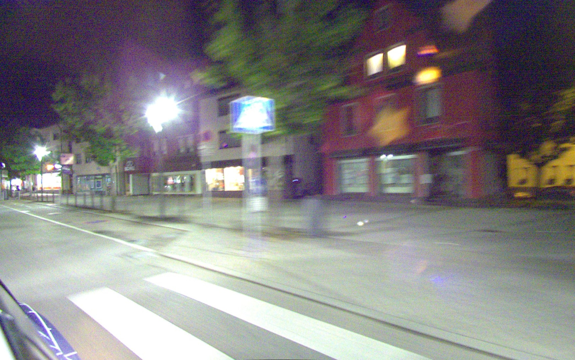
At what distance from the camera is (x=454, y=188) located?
16905 mm

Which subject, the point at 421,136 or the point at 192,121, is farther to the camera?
the point at 192,121

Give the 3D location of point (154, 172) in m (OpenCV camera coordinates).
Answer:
(-13.38, -0.71, 31.01)

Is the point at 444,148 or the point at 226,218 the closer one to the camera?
the point at 226,218

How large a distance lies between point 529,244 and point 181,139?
27373mm

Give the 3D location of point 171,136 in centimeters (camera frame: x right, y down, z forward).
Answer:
(-1099, -405, 2941)

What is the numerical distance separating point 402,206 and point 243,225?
331 inches

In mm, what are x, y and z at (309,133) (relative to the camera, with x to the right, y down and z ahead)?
(809, -1347, 9150)

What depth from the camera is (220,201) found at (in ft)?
74.5

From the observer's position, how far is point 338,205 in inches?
634

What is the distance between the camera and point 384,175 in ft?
57.1

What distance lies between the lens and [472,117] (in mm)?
13609

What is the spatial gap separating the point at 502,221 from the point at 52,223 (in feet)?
55.5

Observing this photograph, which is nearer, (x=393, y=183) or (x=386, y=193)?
(x=393, y=183)

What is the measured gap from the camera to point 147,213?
596 inches

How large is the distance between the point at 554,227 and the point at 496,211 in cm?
314

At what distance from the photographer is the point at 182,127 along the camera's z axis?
93.0 feet

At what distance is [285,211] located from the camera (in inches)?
599

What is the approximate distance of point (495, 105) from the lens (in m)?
18.2

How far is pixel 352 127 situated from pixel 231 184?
35.2 ft

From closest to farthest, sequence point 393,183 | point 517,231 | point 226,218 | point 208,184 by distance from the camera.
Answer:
point 517,231 → point 226,218 → point 393,183 → point 208,184

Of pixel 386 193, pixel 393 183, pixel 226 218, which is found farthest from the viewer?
pixel 386 193

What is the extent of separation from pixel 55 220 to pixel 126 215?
2848 mm
